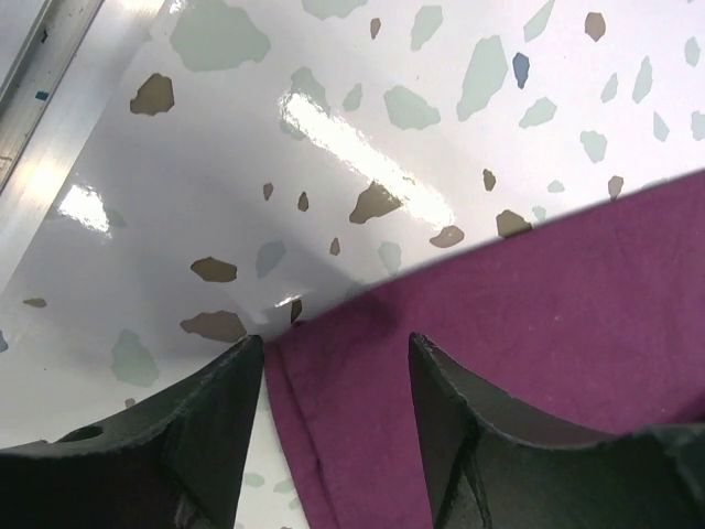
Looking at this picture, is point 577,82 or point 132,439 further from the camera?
point 577,82

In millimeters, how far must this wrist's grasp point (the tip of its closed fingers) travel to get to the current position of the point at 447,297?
48

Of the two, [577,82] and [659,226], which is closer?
[577,82]

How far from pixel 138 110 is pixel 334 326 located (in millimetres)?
89

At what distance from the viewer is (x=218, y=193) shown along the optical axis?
12.4 cm

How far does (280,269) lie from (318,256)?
0.044 ft

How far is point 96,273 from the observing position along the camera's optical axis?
12.1cm

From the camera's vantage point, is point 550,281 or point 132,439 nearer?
point 132,439

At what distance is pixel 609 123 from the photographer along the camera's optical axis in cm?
16.3

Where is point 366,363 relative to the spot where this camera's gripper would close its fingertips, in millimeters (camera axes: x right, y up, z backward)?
(11, -12, -16)

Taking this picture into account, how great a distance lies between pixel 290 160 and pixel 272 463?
0.121 meters

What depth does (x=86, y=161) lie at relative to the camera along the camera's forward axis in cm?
10.9

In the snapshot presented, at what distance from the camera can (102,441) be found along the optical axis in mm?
64

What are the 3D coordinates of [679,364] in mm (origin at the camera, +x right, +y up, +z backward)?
(188, -57, -250)

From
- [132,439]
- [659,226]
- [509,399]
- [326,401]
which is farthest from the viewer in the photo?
[659,226]

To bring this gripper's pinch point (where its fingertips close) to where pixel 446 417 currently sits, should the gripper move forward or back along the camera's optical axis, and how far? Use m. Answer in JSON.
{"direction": "back", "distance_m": 0.057}

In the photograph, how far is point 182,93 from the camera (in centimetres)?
11.0

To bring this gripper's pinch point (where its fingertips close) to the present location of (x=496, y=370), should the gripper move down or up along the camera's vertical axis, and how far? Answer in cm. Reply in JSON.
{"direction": "down", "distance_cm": 2.2}

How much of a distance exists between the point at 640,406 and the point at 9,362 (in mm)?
305

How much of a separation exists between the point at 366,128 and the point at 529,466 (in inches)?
4.16

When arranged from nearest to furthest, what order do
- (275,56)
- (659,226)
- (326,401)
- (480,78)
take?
(275,56)
(480,78)
(326,401)
(659,226)

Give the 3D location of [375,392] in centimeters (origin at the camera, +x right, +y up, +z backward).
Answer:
(0.6, -5.0, -17.2)

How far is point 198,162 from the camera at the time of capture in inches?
4.66

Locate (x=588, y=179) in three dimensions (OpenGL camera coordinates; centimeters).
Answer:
(9.1, 3.6, -17.0)

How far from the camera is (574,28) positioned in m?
0.141

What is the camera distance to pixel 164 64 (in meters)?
0.107

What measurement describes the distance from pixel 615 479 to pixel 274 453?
153 millimetres
